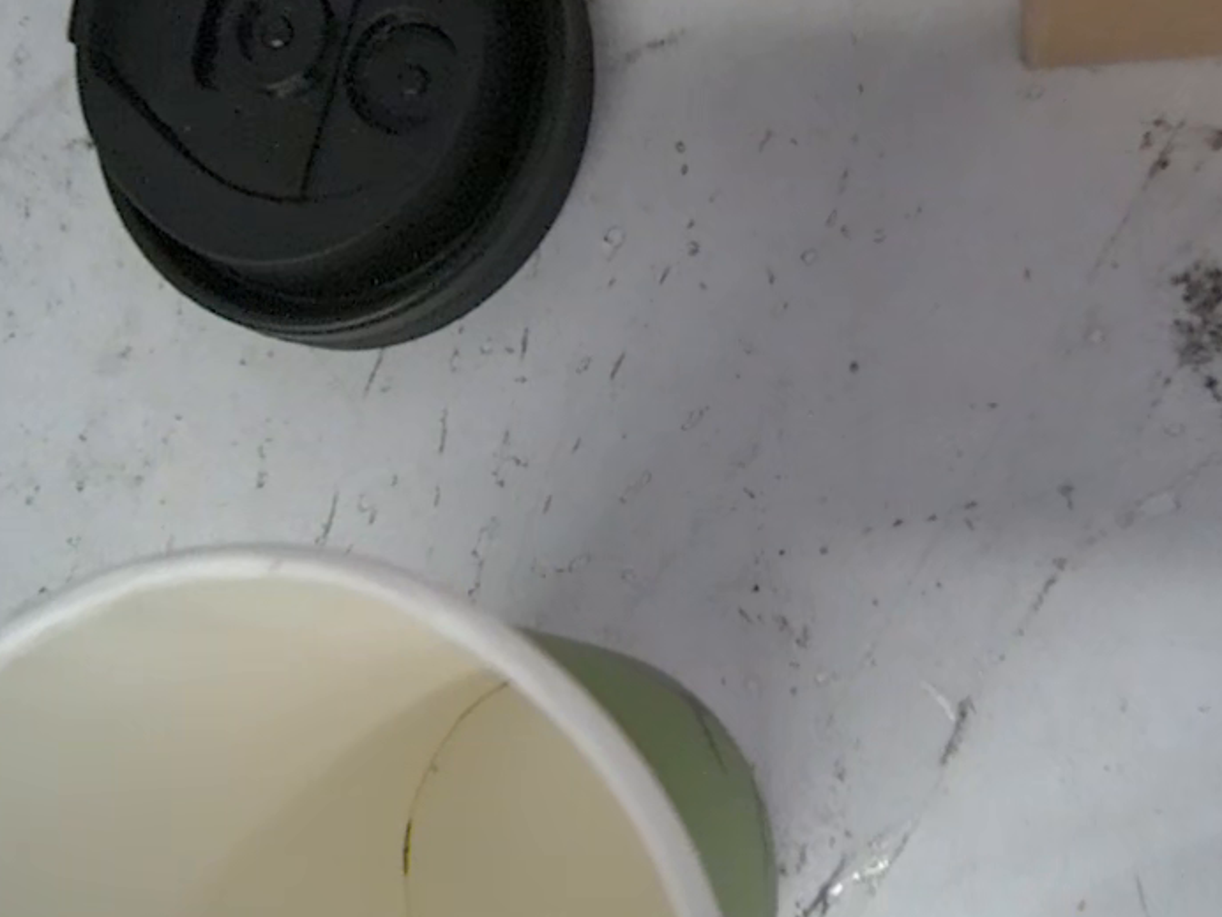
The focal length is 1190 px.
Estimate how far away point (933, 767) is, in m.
0.192
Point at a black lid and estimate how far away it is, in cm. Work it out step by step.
Pixel: (331, 9)
Edges: (71, 18), (580, 151)
Size in pixels = √((580 − 71)² + (151 − 18)²) = 526 px
True size ≈ 8.7 cm
Distance = focal length × true size ÷ size in pixels = 1190 × 8.7 ÷ 526 = 19.7 cm
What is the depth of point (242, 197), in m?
0.194
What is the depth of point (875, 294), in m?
0.200
